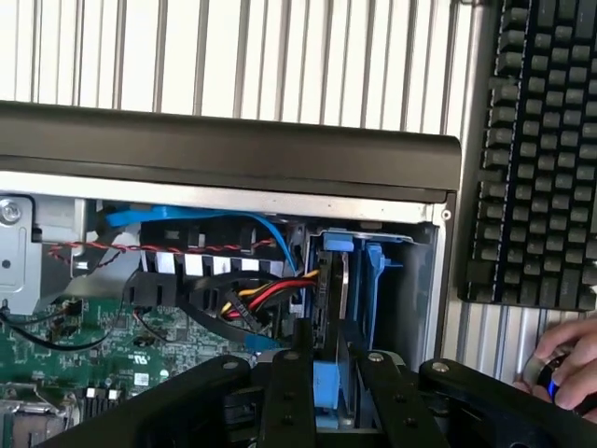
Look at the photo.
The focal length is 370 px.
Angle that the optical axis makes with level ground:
88 degrees
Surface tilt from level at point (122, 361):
1 degree
